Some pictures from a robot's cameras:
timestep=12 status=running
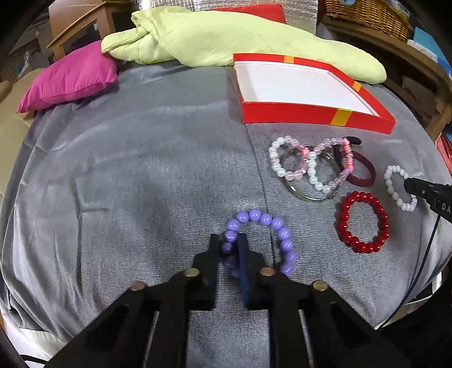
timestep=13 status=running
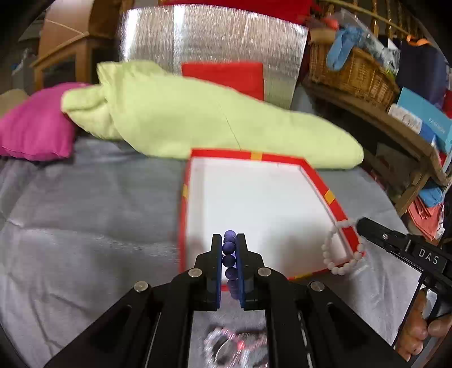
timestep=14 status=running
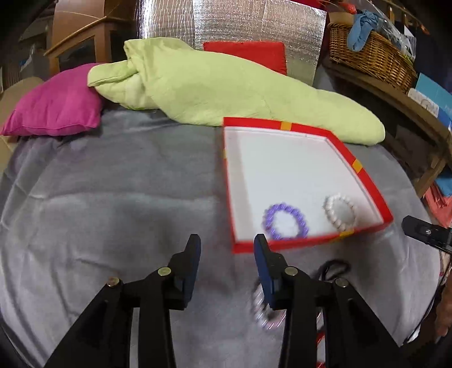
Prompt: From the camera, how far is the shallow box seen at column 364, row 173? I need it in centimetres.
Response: ~25.1 cm

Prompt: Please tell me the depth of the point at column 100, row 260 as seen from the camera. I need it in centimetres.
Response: ~15.5 cm

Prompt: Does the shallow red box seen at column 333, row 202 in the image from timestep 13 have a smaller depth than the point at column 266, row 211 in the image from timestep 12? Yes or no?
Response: no

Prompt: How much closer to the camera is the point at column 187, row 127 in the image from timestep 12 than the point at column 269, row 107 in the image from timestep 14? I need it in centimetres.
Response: 14.0 cm

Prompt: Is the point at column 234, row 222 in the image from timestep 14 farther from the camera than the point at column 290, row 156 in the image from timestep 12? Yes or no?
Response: yes

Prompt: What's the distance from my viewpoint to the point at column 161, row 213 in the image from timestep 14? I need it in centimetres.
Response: ~21.0 cm

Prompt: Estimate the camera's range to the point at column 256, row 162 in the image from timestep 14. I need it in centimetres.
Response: ~27.7 cm

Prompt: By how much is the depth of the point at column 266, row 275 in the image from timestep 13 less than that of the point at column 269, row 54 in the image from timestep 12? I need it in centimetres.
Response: 22.3 cm

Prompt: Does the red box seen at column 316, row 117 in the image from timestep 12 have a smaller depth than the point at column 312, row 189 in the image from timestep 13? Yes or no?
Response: yes

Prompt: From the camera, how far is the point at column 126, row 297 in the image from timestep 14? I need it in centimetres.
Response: ~6.1 cm

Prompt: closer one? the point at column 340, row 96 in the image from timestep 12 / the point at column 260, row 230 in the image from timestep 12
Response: the point at column 260, row 230 in the image from timestep 12

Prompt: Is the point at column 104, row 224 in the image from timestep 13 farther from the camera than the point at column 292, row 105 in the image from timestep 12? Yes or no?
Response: yes

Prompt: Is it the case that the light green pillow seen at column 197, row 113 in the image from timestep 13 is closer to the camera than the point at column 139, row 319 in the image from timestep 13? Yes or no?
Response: no

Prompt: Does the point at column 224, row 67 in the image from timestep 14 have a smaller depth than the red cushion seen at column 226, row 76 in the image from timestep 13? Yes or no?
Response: yes

